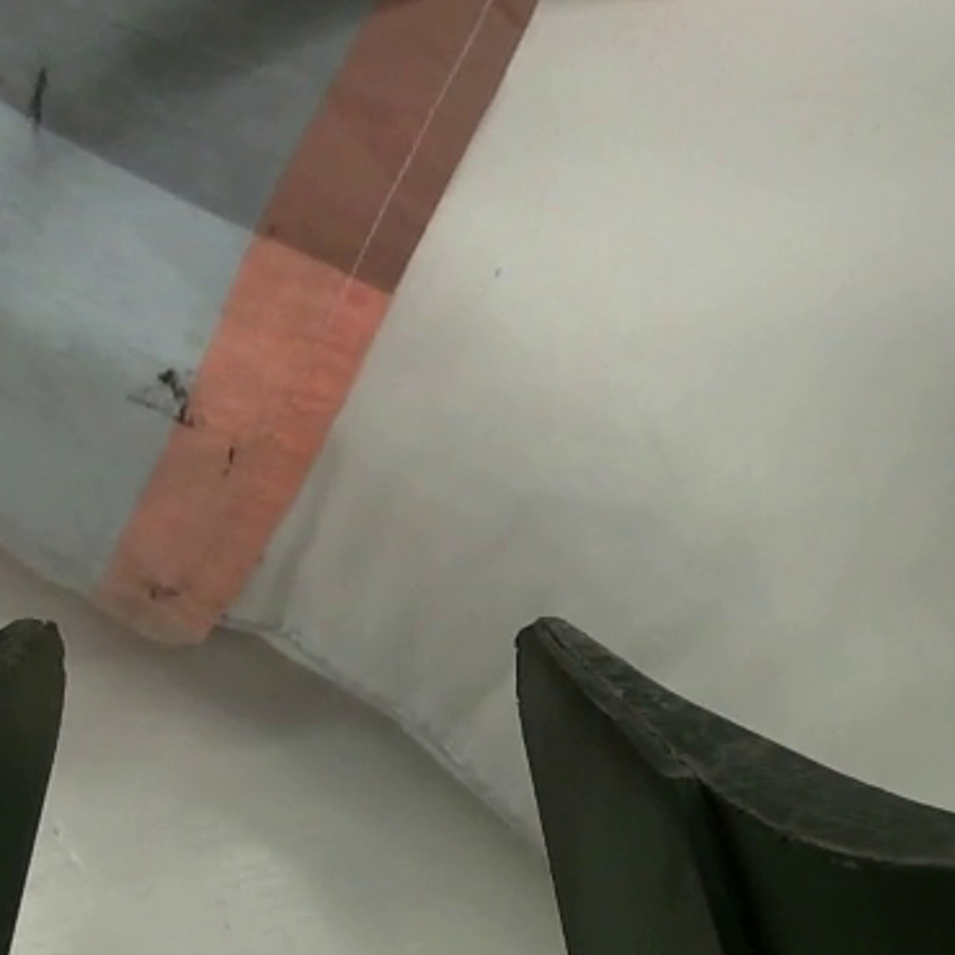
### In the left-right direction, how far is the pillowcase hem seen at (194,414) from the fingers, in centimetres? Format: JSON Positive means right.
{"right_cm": -2.4}

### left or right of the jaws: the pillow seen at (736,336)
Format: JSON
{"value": "right"}

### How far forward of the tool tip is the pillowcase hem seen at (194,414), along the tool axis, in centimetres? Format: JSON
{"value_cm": 7.0}

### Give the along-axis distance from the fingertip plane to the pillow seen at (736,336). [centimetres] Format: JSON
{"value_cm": 7.6}

